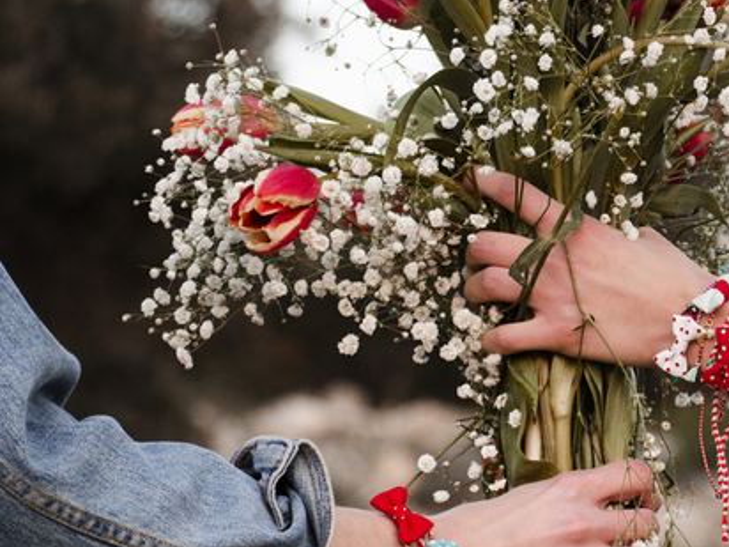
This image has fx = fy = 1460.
Tell me how far into the scene the white gypsophila cluster at pixel [329, 252] sits, measured from the camera. Approximately 0.713 metres
Pixel [245, 202] — depth? Approximately 0.675 metres
Estimate depth: pixel [234, 516]. Approximately 0.660 metres
Could you estimate how far pixel [579, 16] is from the camera? Approximately 0.726 metres
